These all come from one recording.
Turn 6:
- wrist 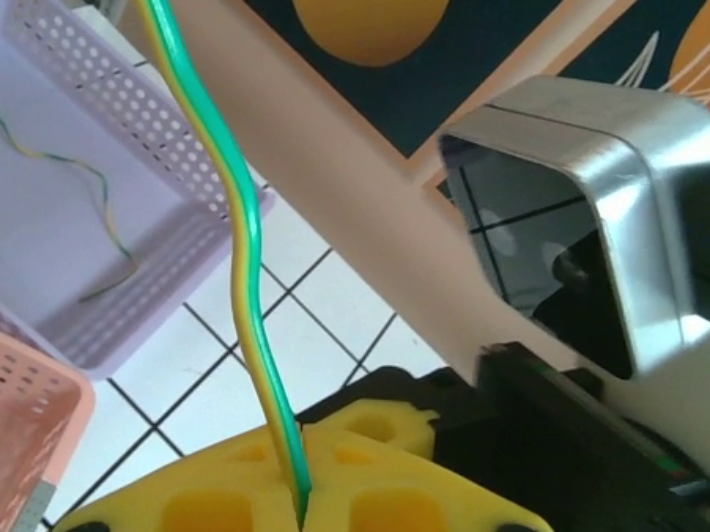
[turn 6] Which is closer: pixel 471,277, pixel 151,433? Pixel 151,433
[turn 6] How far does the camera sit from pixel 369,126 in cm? 67.1 cm
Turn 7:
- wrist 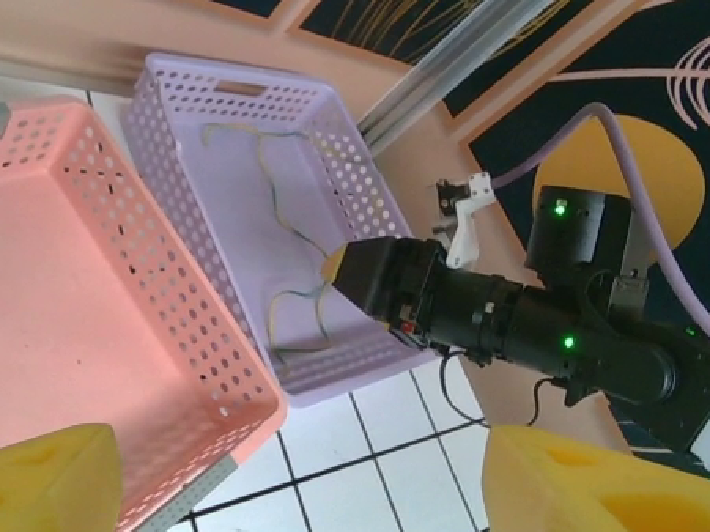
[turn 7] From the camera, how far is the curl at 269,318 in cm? 58.9 cm
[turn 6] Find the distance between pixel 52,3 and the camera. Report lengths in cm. 53.1 cm
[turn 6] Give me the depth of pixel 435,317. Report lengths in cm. 73.6 cm
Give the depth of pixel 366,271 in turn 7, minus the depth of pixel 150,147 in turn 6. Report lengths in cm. -12.0 cm
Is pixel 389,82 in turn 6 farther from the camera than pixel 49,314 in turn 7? Yes
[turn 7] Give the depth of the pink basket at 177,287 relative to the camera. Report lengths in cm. 46.0 cm
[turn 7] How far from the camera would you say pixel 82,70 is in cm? 59.0 cm
